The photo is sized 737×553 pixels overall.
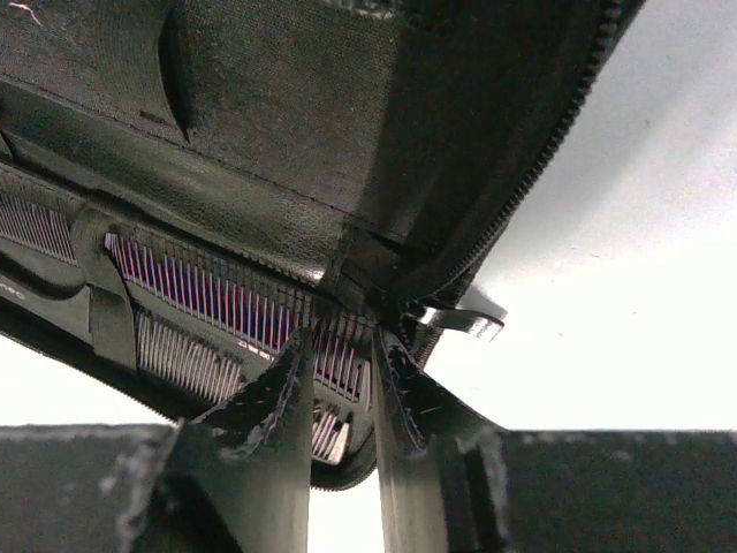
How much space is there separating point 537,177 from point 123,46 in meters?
0.101

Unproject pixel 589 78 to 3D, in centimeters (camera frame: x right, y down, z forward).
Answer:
(4.0, -3.6, 9.1)

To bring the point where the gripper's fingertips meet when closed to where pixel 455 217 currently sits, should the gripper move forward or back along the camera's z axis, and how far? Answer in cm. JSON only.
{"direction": "back", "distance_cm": 3.2}

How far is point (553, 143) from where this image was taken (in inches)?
3.90

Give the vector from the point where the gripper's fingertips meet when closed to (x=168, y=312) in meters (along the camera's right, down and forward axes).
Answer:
(-0.061, -0.005, 0.016)

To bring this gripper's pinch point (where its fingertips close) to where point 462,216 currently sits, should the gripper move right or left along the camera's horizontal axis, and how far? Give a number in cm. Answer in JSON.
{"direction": "right", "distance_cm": 2.9}

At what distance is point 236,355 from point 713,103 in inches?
5.62

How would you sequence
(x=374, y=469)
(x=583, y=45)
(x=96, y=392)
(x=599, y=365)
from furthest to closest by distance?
(x=96, y=392), (x=374, y=469), (x=599, y=365), (x=583, y=45)

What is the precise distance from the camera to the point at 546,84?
94 millimetres

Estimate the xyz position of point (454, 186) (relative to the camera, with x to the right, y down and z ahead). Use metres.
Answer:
(0.019, -0.020, 0.113)

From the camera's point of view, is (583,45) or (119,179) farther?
(119,179)

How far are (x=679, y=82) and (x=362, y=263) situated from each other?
3.09 inches

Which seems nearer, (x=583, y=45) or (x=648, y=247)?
(x=583, y=45)

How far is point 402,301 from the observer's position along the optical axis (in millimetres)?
132

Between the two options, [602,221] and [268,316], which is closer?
[602,221]

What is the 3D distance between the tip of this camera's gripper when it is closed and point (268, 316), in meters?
0.024

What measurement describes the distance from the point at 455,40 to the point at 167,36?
6.6 cm

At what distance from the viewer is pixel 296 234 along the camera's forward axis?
0.443 ft

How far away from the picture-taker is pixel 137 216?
0.488 ft

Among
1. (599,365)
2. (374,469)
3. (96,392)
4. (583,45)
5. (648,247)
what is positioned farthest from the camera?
(96,392)

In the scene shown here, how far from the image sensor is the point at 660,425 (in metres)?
0.141

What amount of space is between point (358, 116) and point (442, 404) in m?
0.064

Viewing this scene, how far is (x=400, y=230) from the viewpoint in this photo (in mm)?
124

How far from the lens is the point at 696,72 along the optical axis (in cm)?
9.4

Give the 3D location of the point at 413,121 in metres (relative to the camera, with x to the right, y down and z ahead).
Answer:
(0.010, -0.033, 0.107)

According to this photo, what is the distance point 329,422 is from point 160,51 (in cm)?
12.0

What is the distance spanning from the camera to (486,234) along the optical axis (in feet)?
0.375
